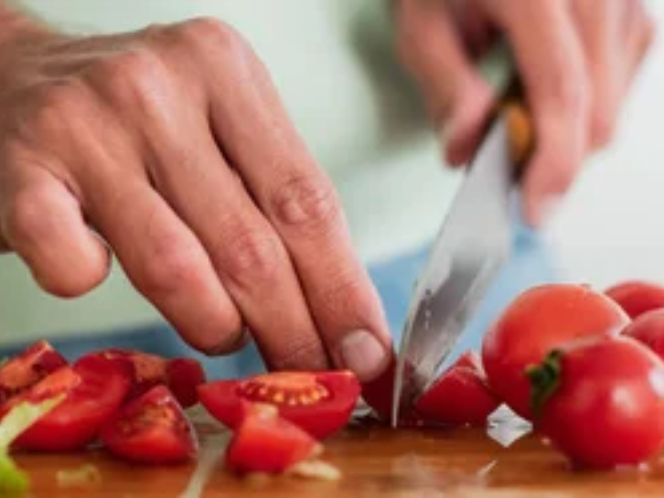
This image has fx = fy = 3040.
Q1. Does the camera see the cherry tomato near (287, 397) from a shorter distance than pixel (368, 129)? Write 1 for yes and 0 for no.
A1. 1

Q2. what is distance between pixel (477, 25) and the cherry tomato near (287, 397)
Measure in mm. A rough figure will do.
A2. 277 mm

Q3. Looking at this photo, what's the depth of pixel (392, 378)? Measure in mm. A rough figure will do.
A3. 1005 mm

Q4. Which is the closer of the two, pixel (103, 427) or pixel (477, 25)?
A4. pixel (103, 427)

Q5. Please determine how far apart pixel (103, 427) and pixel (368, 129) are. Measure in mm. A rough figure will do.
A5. 267 mm

